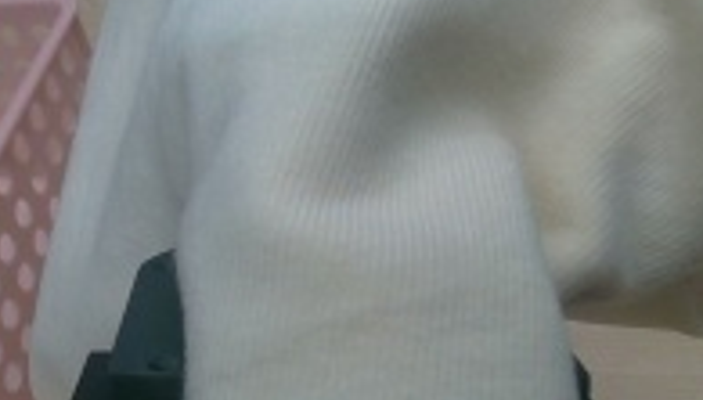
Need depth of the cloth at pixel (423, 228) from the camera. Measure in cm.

roughly 7.0 centimeters

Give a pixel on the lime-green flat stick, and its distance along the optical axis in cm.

not in view

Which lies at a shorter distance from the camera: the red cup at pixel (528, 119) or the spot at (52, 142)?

not in the image

